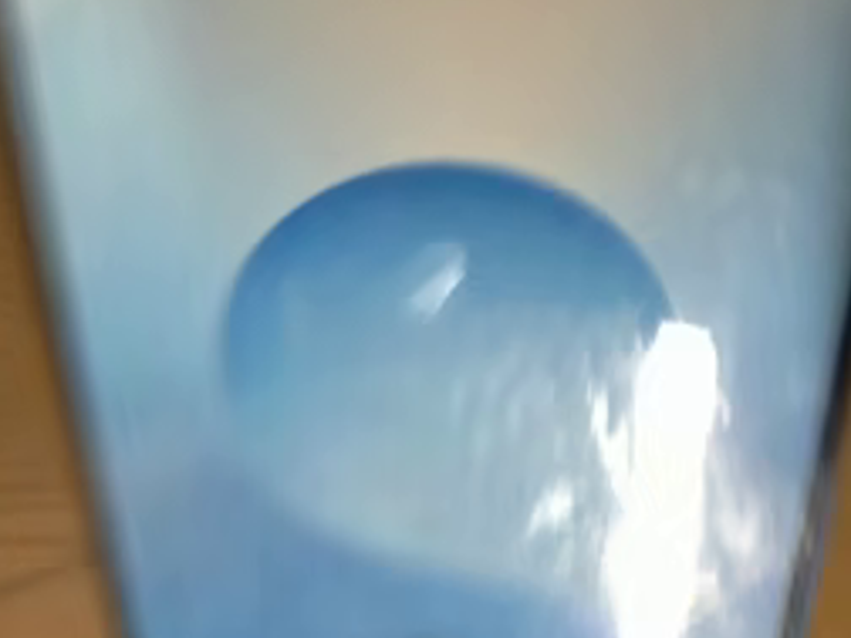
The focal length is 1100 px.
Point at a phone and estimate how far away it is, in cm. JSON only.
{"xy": [450, 69], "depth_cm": 8.9}
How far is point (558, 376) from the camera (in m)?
0.10
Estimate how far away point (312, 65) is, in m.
0.09
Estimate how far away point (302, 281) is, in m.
0.10
